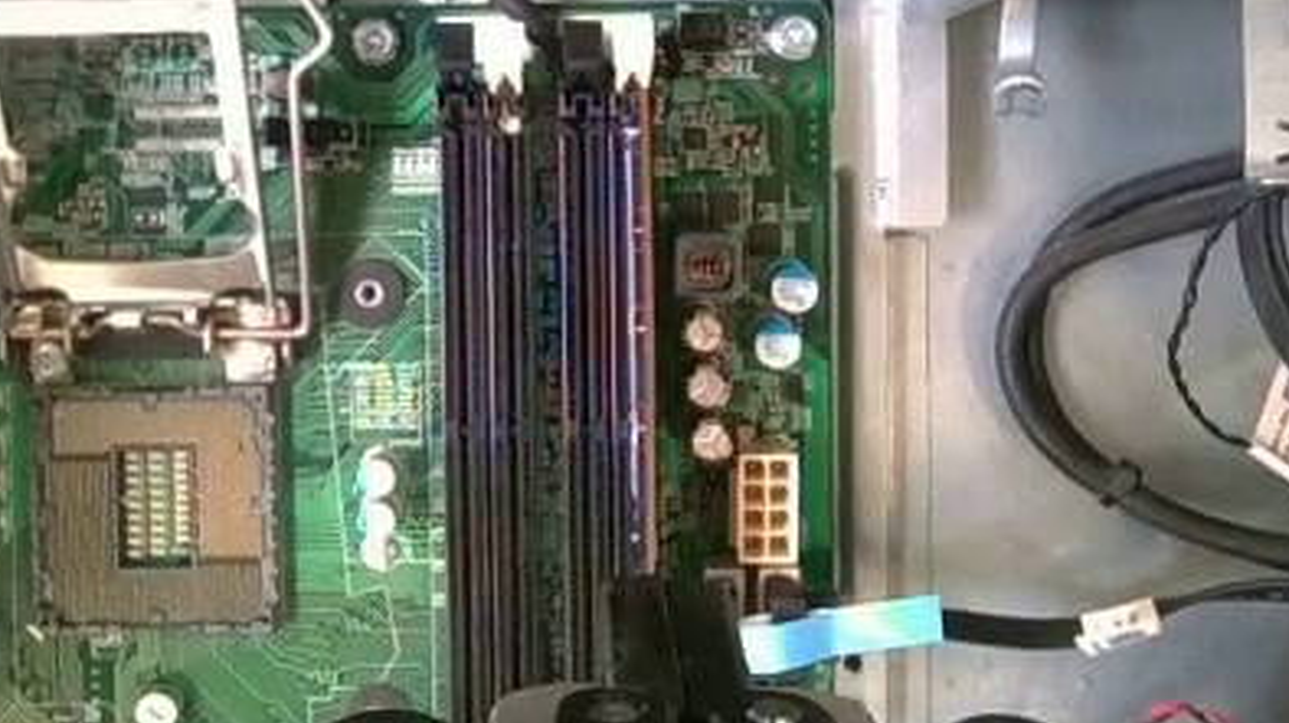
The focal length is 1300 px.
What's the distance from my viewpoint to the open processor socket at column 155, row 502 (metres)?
approximately 0.224 metres
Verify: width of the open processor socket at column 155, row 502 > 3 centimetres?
yes
